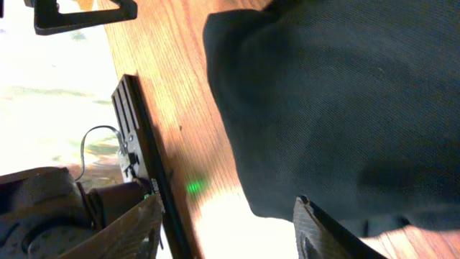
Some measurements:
Distance, please: fingertips to the black fabric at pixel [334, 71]. 12.7 cm.
